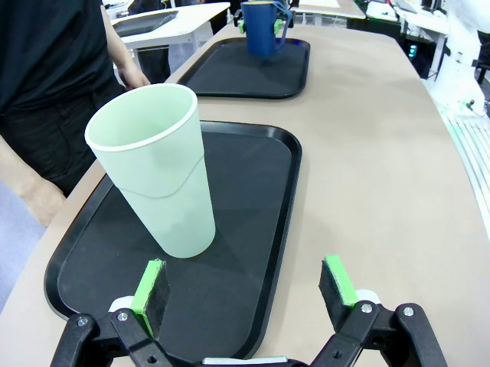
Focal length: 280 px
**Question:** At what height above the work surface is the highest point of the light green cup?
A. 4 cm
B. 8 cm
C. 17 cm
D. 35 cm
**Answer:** C. 17 cm

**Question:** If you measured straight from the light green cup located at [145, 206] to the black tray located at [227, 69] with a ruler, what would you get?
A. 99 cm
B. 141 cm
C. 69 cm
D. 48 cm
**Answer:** D. 48 cm

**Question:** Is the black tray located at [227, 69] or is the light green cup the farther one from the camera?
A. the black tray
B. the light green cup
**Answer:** A. the black tray

